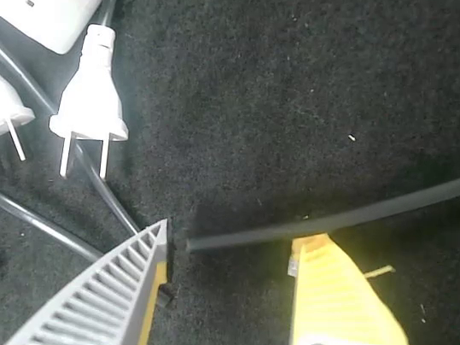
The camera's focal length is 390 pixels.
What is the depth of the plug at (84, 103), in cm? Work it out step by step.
True size ≈ 2.0 cm
Endpoints: (59, 107), (119, 99)
Size in pixels = √((119 - 59)² + (107 - 99)²) = 61 px
Depth = focal length · true size / size in pixels = 390 · 2.0 / 61 = 12.8 cm
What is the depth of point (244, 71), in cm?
13.0
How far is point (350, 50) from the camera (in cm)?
12.5
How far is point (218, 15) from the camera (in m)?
0.133
